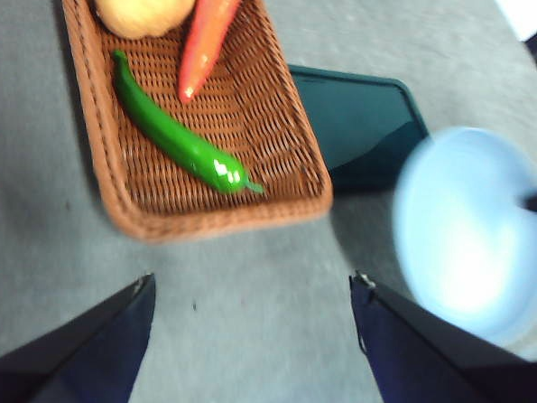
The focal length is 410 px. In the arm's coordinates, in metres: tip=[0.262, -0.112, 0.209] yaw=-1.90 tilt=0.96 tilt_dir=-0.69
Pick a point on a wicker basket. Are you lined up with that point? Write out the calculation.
Wicker basket: at (298, 158)
Where the gripper would land if lowered vertically: (128, 366)
Error right in the picture ≈ 0.113 m
Error up in the picture ≈ 0.175 m
Picture right, in the arm's axes = (cos(yaw), sin(yaw)) = (cos(-1.90), sin(-1.90)) = (-0.323, -0.946)
Picture up, in the arm's axes = (-sin(yaw), cos(yaw)) = (0.946, -0.323)
Move = error right * picture right + error up * picture up = 0.113 * (-0.323, -0.946) + 0.175 * (0.946, -0.323) = (0.129, -0.163) m
Target = tip + move = (0.262, -0.112) + (0.129, -0.163) = (0.391, -0.275) m
Distance to move = sqrt(0.129^2 + (-0.163)^2) = 0.208 m
Lined up (within 0.02 m)? 0.208 >= 0.02, so no
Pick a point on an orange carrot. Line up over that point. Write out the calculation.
Orange carrot: at (208, 32)
Where the gripper would land if lowered vertically: (128, 366)
Error right in the picture ≈ 0.018 m
Error up in the picture ≈ 0.279 m
Picture right, in the arm's axes = (cos(yaw), sin(yaw)) = (cos(-1.90), sin(-1.90)) = (-0.323, -0.946)
Picture up, in the arm's axes = (-sin(yaw), cos(yaw)) = (0.946, -0.323)
Move = error right * picture right + error up * picture up = 0.018 * (-0.323, -0.946) + 0.279 * (0.946, -0.323) = (0.258, -0.107) m
Target = tip + move = (0.262, -0.112) + (0.258, -0.107) = (0.520, -0.219) m
Distance to move = sqrt(0.258^2 + (-0.107)^2) = 0.279 m
Lined up to begin with (within 0.02 m)? 0.279 >= 0.02, so no
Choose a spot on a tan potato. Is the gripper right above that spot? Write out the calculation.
Tan potato: at (142, 5)
Where the gripper would land if lowered vertically: (128, 366)
Error right in the picture ≈ -0.042 m (as if seen from straight overhead; perspective puts the point's pixel right of the landing spot)
Error up in the picture ≈ 0.270 m
Picture right, in the arm's axes = (cos(yaw), sin(yaw)) = (cos(-1.90), sin(-1.90)) = (-0.323, -0.946)
Picture up, in the arm's axes = (-sin(yaw), cos(yaw)) = (0.946, -0.323)
Move = error right * picture right + error up * picture up = -0.042 * (-0.323, -0.946) + 0.270 * (0.946, -0.323) = (0.269, -0.047) m
Target = tip + move = (0.262, -0.112) + (0.269, -0.047) = (0.531, -0.159) m
Distance to move = sqrt(0.269^2 + (-0.047)^2) = 0.273 m
Lined up (within 0.02 m)? 0.273 >= 0.02, so no
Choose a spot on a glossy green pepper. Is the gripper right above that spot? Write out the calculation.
Glossy green pepper: at (177, 135)
Where the gripper would land if lowered vertically: (128, 366)
Error right in the picture ≈ 0.005 m
Error up in the picture ≈ 0.171 m
Picture right, in the arm's axes = (cos(yaw), sin(yaw)) = (cos(-1.90), sin(-1.90)) = (-0.323, -0.946)
Picture up, in the arm's axes = (-sin(yaw), cos(yaw)) = (0.946, -0.323)
Move = error right * picture right + error up * picture up = 0.005 * (-0.323, -0.946) + 0.171 * (0.946, -0.323) = (0.160, -0.060) m
Target = tip + move = (0.262, -0.112) + (0.160, -0.060) = (0.422, -0.172) m
Distance to move = sqrt(0.160^2 + (-0.060)^2) = 0.171 m
Lined up (within 0.02 m)? 0.171 >= 0.02, so no
